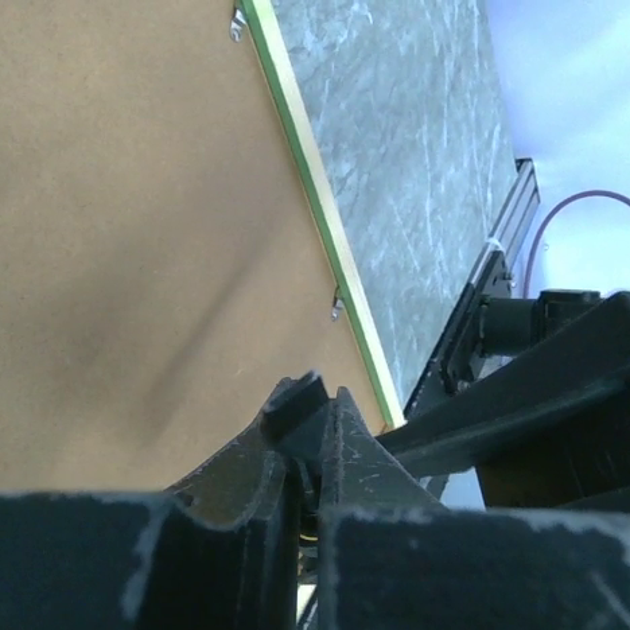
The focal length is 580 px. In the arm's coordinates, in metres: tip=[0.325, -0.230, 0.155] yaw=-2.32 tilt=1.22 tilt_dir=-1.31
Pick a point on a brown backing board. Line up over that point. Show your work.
Brown backing board: at (53, 276)
Where the gripper would land: (45, 375)
Offset right in the picture ≈ 0.001 m
Offset up in the picture ≈ 0.038 m
Picture right, in the arm's axes = (cos(yaw), sin(yaw)) = (cos(-2.32), sin(-2.32)) = (-0.681, -0.732)
Picture up, in the arm's axes = (-sin(yaw), cos(yaw)) = (0.732, -0.681)
Move = offset right × picture right + offset up × picture up = 0.001 × (-0.681, -0.732) + 0.038 × (0.732, -0.681) = (0.027, -0.027) m
Goal = tip + move = (0.325, -0.230) + (0.027, -0.027) = (0.352, -0.257) m
Distance to move = √(0.027² + (-0.027)²) = 0.038 m
Lined up before the move (within 0.02 m)? 0.038 ≥ 0.02, so no
